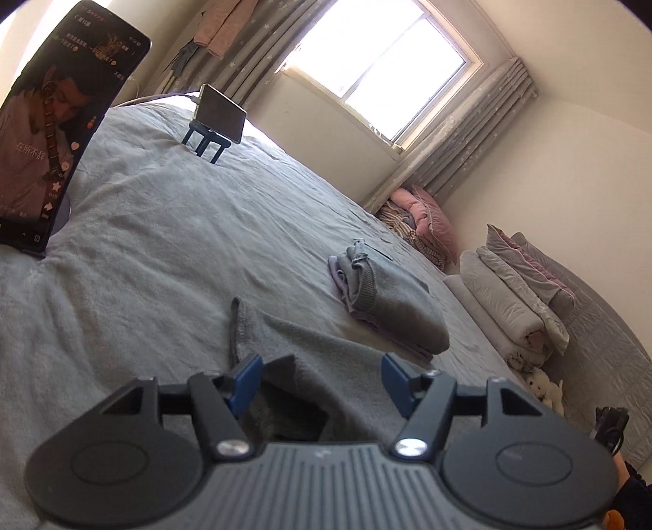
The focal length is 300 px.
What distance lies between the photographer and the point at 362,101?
2238 millimetres

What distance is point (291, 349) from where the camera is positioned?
0.233 m

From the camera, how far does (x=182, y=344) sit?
0.173m

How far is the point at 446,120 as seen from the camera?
223.6 centimetres

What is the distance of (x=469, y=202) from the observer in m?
2.477

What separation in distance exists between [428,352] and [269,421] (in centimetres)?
35.1

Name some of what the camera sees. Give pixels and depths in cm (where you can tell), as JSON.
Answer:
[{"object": "phone", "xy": [53, 135]}, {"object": "bed", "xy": [171, 245], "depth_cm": 23.3}]

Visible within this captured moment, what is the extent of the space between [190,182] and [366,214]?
3.920ft

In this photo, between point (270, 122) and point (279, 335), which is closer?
point (279, 335)

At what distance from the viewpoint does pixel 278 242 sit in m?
0.416

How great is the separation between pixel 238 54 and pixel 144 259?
213.9 centimetres

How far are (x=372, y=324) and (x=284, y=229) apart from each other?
204mm

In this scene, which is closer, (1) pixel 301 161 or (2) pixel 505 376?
(2) pixel 505 376

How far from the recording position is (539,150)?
196.6cm

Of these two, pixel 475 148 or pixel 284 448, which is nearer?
pixel 284 448

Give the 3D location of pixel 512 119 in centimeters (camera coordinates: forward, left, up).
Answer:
(222.9, -189.6, 166.1)

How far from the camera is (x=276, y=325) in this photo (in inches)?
9.75

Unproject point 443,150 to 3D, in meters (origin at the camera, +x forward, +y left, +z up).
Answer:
(2.316, -1.064, 1.194)
